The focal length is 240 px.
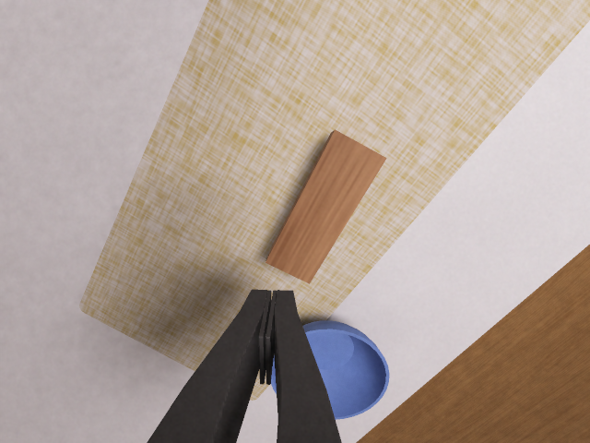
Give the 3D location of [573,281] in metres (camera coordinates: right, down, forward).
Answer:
(1.349, 0.288, 1.140)

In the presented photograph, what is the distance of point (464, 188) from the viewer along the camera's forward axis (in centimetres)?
20.1

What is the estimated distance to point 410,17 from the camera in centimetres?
16.6

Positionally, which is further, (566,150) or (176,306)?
(176,306)

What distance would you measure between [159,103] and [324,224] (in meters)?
0.17

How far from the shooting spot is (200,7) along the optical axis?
0.571ft

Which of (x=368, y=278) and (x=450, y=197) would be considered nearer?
(x=450, y=197)

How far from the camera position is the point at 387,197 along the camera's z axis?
205 millimetres

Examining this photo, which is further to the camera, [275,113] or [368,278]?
[368,278]

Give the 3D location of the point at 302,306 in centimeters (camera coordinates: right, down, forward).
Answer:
(0.8, 8.8, 24.4)

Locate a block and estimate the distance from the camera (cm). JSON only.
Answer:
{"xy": [324, 206], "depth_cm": 17.7}

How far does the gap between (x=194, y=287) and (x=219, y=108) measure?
0.572ft

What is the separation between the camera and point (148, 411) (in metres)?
0.31

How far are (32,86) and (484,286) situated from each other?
44.0cm

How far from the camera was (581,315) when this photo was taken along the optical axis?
1.19m

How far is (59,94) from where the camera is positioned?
0.649ft

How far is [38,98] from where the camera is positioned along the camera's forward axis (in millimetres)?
200

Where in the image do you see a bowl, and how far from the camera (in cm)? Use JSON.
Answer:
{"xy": [347, 366], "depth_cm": 25.6}

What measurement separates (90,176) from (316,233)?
21.5 centimetres
